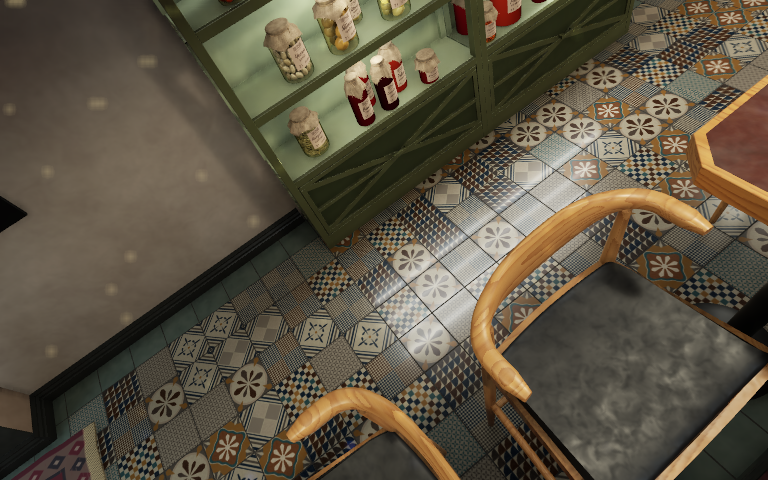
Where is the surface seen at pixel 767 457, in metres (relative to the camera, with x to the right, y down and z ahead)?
(1.229, 0.697, 1.392)

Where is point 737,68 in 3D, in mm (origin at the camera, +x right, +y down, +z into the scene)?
(1916, -930, 2355)

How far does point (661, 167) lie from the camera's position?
2.149 metres

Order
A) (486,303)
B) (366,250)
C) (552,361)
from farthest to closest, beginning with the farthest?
(366,250), (552,361), (486,303)

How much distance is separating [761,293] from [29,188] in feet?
8.277

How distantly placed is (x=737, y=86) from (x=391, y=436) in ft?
8.447

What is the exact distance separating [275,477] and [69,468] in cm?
109.5

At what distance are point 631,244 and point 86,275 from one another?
2.513 meters

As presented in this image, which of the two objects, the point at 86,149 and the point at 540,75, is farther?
the point at 540,75

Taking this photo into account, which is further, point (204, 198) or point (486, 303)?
point (204, 198)

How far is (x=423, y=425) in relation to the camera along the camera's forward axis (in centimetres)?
178.8

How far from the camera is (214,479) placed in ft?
6.208

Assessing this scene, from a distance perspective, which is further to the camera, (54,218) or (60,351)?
(60,351)

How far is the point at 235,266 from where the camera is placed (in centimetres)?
248.2

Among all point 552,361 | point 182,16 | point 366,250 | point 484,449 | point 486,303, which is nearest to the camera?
point 486,303

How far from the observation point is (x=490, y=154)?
97.61 inches

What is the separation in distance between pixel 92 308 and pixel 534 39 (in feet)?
8.676

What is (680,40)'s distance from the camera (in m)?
2.574

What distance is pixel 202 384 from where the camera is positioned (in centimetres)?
215.9

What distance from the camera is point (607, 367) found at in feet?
3.291

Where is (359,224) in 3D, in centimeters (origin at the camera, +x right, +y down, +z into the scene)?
(-13.6, -8.6, 241.9)

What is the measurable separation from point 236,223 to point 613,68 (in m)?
2.367

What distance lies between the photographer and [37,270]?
1877mm
